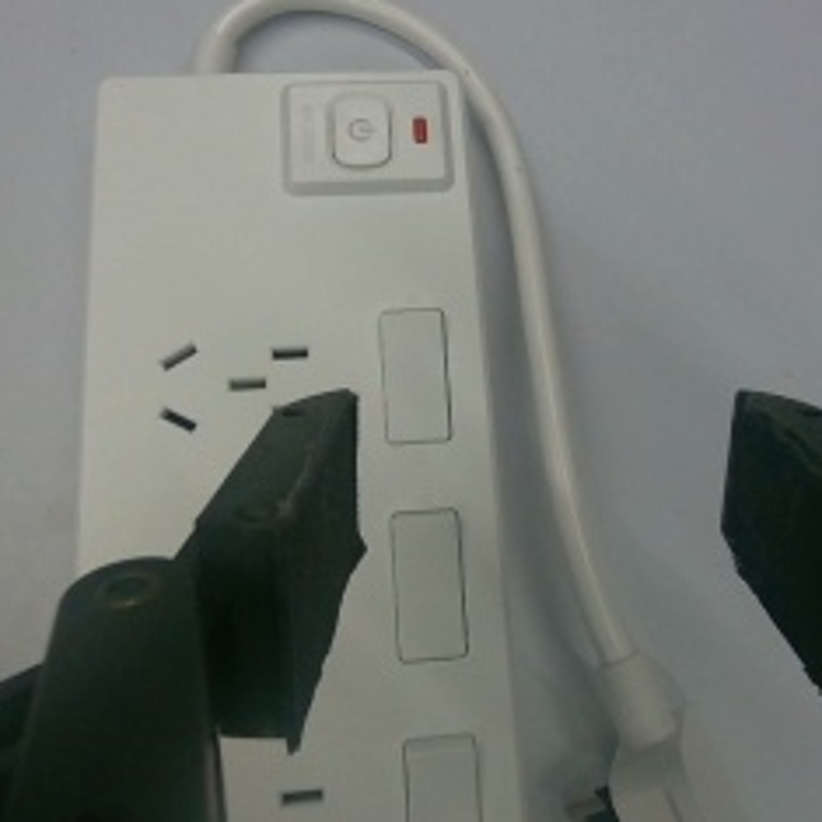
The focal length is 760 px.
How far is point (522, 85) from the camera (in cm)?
21.0
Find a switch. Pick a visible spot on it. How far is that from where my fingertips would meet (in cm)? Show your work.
Where the fingertips would meet: pixel (534, 445), depth: about 11.2 cm
Switch: pixel (442, 771), depth: about 14.6 cm
Forward = object depth - fingertip depth = 14.6 - 11.2 = 3.4 cm
Right of the fingertips: about -1.5 cm
Down from the fingertips: about 6.5 cm
Distance = sqrt(forward^2 + right^2 + down^2) = sqrt(3.4^2 + (-1.5)^2 + 6.5^2) = 7.5 cm
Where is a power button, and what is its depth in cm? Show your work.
Location: (358, 113)
Opposite edges: (334, 131), (390, 131)
Apparent size = 390 - 334 = 56 px
Actual size: about 1.3 cm
Depth = focal length * actual size / apparent size = 760 * 1.3 / 56 = 17.6 cm
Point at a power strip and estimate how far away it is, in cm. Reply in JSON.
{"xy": [281, 243], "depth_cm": 16.9}
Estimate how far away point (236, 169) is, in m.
0.172
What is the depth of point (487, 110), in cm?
19.9
